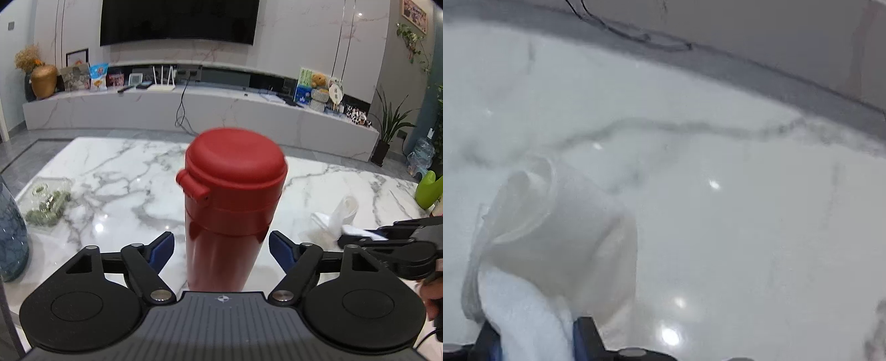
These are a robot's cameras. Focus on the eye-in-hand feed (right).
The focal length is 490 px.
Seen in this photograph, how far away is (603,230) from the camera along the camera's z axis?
139 millimetres

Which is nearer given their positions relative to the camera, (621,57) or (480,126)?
(480,126)

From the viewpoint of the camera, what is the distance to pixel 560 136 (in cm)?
30.1

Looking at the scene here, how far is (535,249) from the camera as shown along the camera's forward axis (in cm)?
12.8

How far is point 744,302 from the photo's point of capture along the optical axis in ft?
0.775

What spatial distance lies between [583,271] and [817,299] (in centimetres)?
15.6

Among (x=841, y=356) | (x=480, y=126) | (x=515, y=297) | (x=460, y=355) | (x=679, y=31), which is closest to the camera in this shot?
(x=460, y=355)

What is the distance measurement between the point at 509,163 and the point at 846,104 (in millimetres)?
1203

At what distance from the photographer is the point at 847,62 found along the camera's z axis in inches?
49.60

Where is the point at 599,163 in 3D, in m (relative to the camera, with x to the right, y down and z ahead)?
(-0.037, -0.010, 0.289)

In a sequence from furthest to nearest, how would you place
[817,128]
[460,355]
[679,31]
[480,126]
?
[679,31] > [817,128] > [480,126] > [460,355]

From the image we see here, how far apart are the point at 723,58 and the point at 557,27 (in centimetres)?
45.1

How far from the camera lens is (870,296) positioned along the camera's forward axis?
0.843ft

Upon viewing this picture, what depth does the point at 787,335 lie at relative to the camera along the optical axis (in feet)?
0.743

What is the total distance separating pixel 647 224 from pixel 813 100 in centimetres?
111.1

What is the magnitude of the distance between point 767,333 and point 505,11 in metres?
1.302

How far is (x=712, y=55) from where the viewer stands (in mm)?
1326

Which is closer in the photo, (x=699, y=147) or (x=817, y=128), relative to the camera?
(x=699, y=147)

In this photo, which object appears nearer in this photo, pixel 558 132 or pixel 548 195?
pixel 548 195

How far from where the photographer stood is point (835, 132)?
379mm

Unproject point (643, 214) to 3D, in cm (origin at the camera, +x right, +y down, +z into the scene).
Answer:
(-1.1, 1.8, 26.5)

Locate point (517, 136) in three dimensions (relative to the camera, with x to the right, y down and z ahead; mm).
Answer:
(-88, -27, 291)

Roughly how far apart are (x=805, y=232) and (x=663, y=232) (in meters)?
0.087
